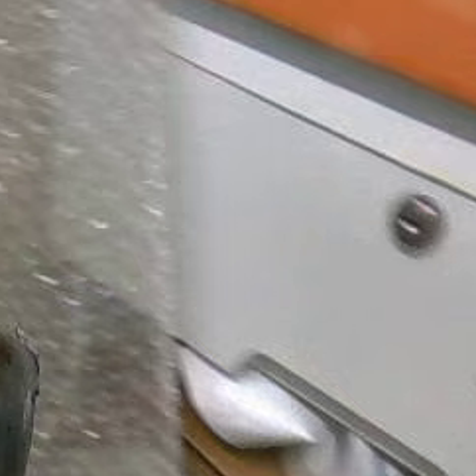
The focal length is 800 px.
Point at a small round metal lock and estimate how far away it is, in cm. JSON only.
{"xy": [417, 225], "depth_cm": 28.5}
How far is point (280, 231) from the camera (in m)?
0.322
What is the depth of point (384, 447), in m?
0.350
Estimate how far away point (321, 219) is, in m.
0.308
